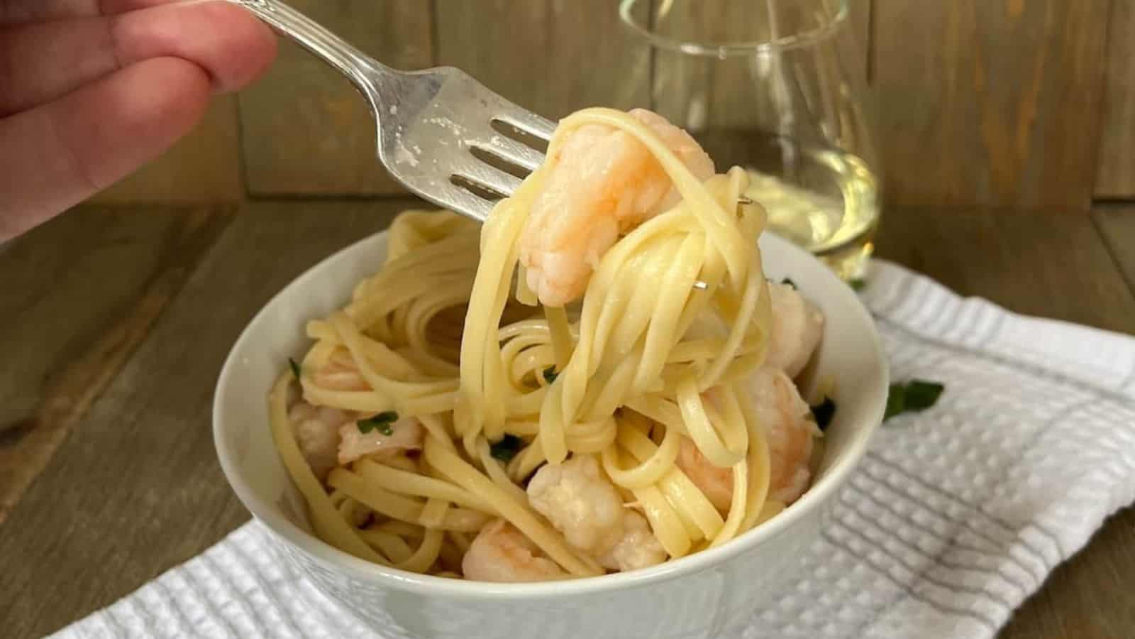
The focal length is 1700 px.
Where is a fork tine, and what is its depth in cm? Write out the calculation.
Location: (457, 200)
Opposite edges: (412, 188), (491, 209)
Apparent size = √((491 - 412)² + (209 - 188)²) = 82 px
Actual size ≈ 1.9 cm
Depth = focal length × actual size / apparent size = 1700 × 1.9 / 82 = 39.4 cm
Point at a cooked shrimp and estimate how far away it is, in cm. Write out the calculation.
Location: (597, 202)
Opposite edges: (527, 280), (670, 125)
Apparent size = √((670 - 527)² + (280 - 125)²) = 211 px
Actual size ≈ 4.7 cm
Depth = focal length × actual size / apparent size = 1700 × 4.7 / 211 = 37.9 cm
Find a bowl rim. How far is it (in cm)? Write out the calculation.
Location: (567, 584)
Opposite edges: (240, 498), (848, 476)
Apparent size = √((848 - 240)² + (498 - 476)²) = 608 px
Actual size ≈ 13.4 cm
Depth = focal length × actual size / apparent size = 1700 × 13.4 / 608 = 37.5 cm
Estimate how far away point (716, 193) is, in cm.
38.1
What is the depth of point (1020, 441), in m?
0.498
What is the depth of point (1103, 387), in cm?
51.8
